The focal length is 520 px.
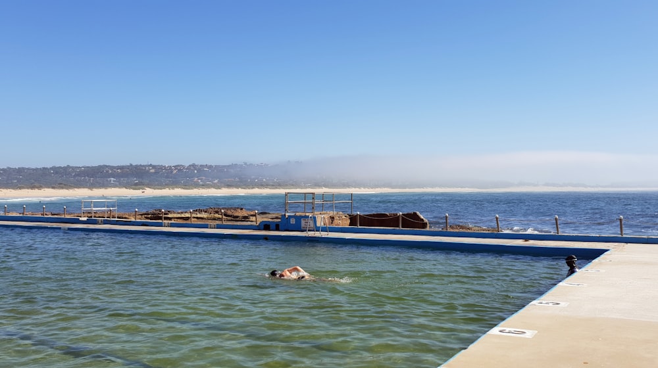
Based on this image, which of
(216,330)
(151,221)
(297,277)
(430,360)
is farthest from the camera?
(151,221)

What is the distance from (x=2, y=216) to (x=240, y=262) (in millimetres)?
27598

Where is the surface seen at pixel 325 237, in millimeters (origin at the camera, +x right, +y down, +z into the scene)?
(-158, 2347, 22891)

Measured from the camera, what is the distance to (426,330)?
372 inches

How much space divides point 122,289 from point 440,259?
1034 cm

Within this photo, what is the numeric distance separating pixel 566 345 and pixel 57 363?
287 inches

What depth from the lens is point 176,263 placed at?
18.0 metres

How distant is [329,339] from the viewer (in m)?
8.95

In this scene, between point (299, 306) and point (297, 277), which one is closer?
point (299, 306)

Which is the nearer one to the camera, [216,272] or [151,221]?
[216,272]

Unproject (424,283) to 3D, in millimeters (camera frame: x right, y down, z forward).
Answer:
(2544, 2667, 13992)

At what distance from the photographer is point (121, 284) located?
14.3m

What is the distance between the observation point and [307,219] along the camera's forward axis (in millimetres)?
25922

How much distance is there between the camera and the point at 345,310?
11.1 metres

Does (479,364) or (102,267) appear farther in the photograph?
(102,267)

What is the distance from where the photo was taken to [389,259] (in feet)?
60.0

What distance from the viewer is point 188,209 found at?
233 ft

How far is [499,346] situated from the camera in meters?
6.56

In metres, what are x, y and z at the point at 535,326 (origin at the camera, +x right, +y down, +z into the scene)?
(3.01, 2.08, 7.63)

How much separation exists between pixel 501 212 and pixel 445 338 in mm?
65797

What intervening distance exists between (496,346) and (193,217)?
37465mm

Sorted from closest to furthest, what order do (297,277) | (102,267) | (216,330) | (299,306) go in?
(216,330) < (299,306) < (297,277) < (102,267)

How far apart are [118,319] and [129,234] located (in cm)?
1873
